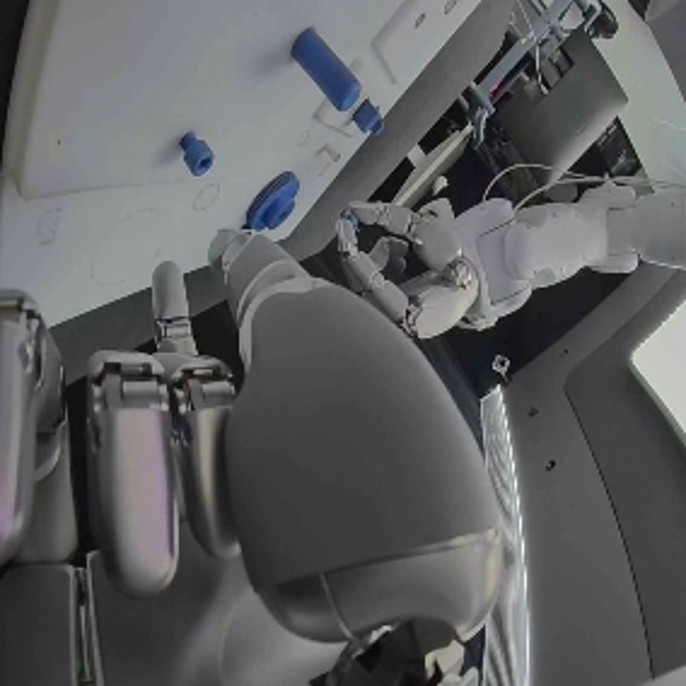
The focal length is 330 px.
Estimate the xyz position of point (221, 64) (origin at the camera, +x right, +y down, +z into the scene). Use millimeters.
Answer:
(-44, -91, 105)

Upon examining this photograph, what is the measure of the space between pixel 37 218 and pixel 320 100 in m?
0.199

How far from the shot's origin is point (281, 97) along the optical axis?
0.163 m

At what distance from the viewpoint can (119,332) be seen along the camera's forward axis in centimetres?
24.3

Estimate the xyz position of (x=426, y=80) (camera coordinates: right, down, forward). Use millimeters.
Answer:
(128, -276, 389)

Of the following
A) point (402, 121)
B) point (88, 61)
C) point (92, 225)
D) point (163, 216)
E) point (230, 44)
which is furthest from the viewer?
point (402, 121)

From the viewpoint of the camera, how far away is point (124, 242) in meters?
0.155

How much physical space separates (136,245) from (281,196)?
14.6 cm

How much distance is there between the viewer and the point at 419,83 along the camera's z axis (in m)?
0.376

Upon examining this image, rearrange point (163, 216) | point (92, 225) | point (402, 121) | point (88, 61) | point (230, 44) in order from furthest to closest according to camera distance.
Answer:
point (402, 121) → point (163, 216) → point (92, 225) → point (230, 44) → point (88, 61)

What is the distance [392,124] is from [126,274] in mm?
390

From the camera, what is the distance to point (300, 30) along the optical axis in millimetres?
128

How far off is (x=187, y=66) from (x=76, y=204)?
72 mm

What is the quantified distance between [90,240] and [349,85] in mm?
145

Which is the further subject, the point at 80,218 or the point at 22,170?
the point at 80,218

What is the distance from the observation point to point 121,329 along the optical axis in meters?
0.245

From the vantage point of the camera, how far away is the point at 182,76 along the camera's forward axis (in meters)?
0.094

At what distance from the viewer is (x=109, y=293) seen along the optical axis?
180 mm

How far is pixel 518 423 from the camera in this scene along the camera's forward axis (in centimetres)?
318.0

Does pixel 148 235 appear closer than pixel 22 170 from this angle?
No

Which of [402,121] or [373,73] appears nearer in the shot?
[373,73]

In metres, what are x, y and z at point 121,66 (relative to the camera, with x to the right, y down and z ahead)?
(-0.064, -0.070, 0.069)

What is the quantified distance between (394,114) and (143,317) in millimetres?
371
